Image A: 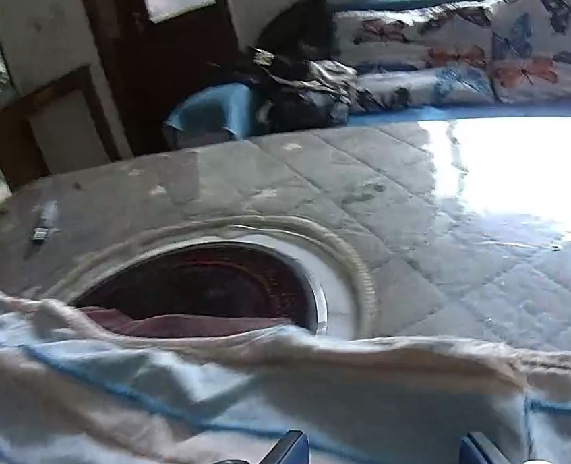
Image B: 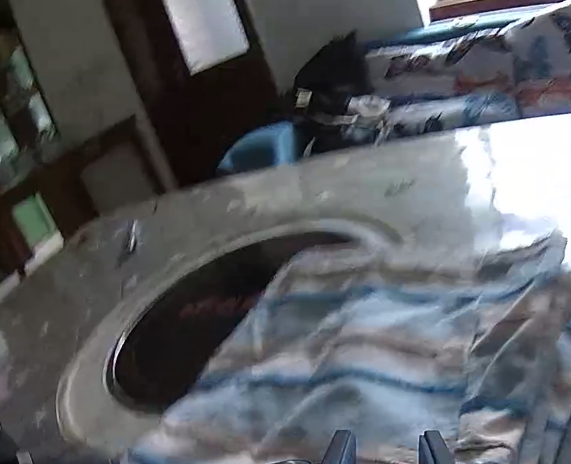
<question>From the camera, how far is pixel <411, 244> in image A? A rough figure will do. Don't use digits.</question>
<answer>thirty-one centimetres</answer>
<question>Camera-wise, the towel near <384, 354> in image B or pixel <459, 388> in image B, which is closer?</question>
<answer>pixel <459, 388> in image B</answer>
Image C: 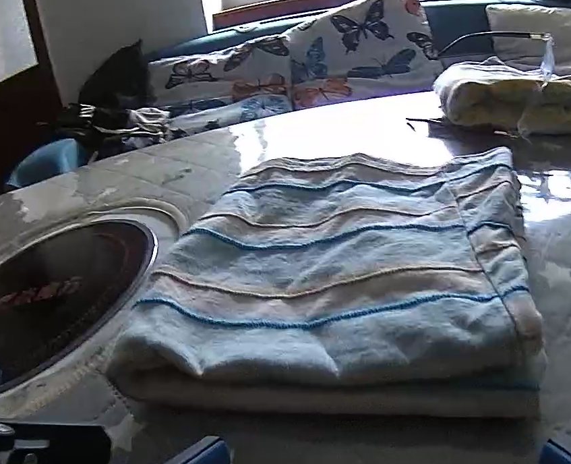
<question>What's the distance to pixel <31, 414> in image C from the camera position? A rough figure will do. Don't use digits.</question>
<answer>twenty-five centimetres</answer>
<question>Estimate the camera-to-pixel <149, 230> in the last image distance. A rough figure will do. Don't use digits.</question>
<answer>forty-three centimetres</answer>
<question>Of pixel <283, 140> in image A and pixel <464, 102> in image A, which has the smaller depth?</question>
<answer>pixel <283, 140> in image A</answer>
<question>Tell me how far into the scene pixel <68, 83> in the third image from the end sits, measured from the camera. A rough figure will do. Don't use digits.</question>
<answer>two hundred fifty-eight centimetres</answer>
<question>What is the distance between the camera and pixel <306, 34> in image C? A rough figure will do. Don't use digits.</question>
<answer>one hundred eighty-seven centimetres</answer>
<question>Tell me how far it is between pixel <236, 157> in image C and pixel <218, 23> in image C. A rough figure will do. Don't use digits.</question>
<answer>two hundred six centimetres</answer>
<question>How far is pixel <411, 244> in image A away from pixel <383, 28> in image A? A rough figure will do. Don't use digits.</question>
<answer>one hundred sixty-five centimetres</answer>
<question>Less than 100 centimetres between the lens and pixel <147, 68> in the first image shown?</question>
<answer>no</answer>
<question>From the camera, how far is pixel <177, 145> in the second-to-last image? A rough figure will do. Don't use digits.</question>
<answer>two hundred ninety-eight centimetres</answer>
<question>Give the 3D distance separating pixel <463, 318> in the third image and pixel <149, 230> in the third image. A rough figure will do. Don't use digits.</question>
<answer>thirty-one centimetres</answer>
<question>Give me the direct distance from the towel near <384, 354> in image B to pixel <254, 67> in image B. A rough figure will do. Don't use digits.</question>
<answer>two hundred fifty-seven centimetres</answer>
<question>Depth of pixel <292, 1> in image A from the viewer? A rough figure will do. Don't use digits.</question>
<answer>two hundred four centimetres</answer>
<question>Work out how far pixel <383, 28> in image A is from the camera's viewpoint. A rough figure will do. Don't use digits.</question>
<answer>one hundred seventy-four centimetres</answer>
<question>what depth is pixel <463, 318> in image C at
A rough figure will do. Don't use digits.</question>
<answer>eighteen centimetres</answer>
